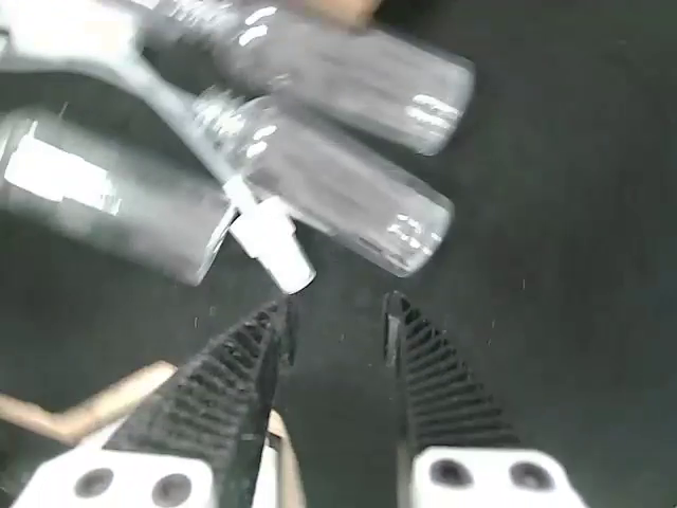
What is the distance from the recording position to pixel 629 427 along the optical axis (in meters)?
0.271

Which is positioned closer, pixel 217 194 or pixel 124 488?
pixel 124 488

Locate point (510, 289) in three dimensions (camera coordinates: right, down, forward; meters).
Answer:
(0.093, 0.021, 0.250)

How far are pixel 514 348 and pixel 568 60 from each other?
14.6 cm

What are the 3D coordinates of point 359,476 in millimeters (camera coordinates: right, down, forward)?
(15, 123, 262)

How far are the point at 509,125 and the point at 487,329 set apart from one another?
104 mm

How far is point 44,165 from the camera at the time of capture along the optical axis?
0.704 feet

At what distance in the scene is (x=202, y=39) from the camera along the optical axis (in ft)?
0.688

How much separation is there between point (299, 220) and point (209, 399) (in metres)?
0.138

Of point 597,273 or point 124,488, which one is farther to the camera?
point 597,273

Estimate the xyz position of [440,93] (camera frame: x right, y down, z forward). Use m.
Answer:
(0.049, -0.070, 0.216)

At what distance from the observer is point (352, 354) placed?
9.81 inches

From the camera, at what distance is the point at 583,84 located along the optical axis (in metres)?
0.233

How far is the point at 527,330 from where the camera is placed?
0.839ft

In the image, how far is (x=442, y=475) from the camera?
0.080 meters

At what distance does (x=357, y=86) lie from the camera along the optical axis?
214mm

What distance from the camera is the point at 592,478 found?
27.6cm

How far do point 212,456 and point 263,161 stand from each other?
0.492ft

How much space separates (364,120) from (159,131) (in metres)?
0.093

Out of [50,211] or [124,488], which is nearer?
[124,488]

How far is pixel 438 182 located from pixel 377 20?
0.262 ft
